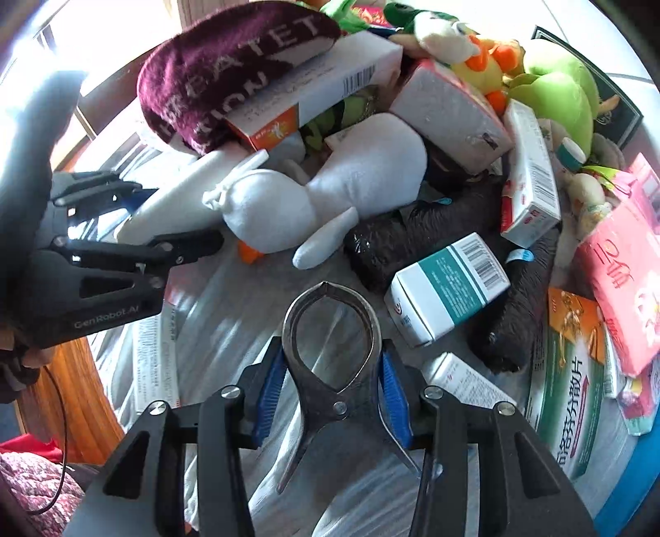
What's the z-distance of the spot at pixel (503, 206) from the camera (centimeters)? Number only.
13.5
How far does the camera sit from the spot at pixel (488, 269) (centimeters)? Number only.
11.4
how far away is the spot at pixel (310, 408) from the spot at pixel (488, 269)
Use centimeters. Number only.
11.0
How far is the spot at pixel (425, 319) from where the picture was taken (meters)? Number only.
0.107
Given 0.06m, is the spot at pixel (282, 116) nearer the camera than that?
No.
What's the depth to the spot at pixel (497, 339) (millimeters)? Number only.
104
